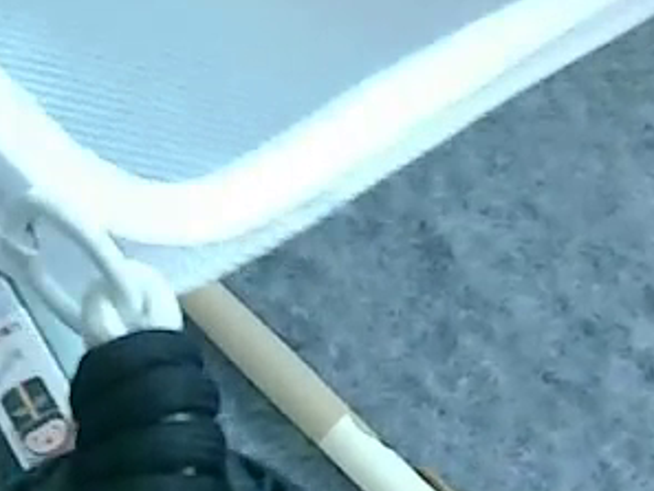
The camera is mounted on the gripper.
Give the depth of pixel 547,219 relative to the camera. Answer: Approximately 24.1 centimetres.
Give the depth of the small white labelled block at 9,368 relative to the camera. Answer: Approximately 19.5 centimetres.
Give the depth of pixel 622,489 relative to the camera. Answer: Approximately 21.8 centimetres.
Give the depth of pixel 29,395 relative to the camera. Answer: Approximately 19.4 centimetres.
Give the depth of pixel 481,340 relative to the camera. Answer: Approximately 22.7 centimetres.
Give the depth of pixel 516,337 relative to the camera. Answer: Approximately 22.8 centimetres.
